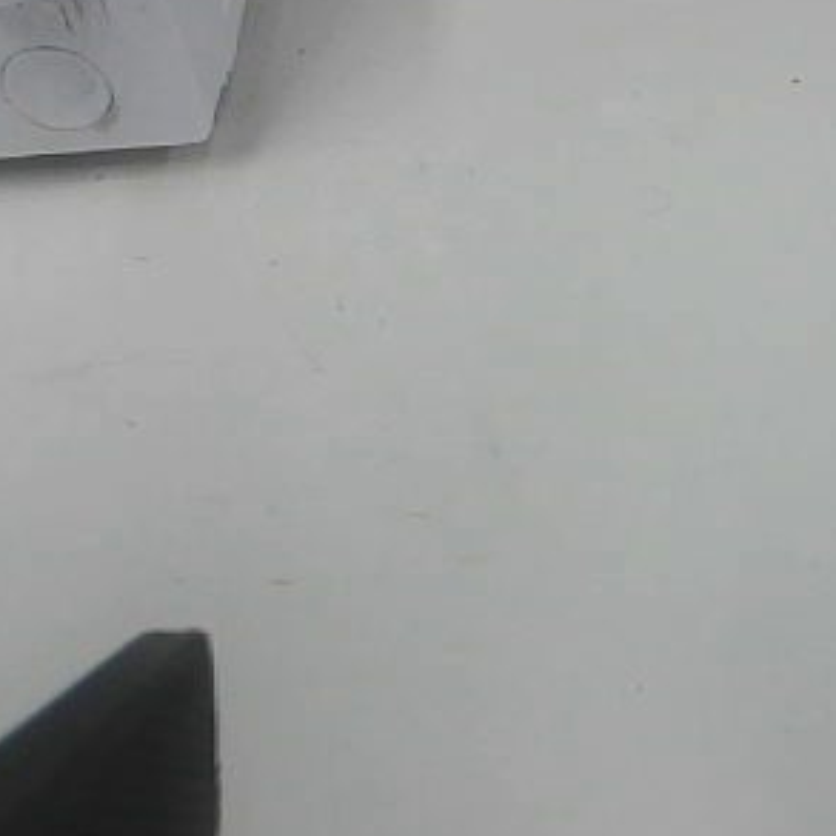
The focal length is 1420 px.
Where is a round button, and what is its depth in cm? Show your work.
Location: (58, 87)
Edges: (4, 88), (109, 88)
Size in pixels = 109 - 4 = 105 px
True size ≈ 3.5 cm
Depth = focal length * true size / size in pixels = 1420 * 3.5 / 105 = 47.3 cm
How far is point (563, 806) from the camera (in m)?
0.36
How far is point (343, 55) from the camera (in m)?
0.58
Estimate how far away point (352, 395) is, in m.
0.46
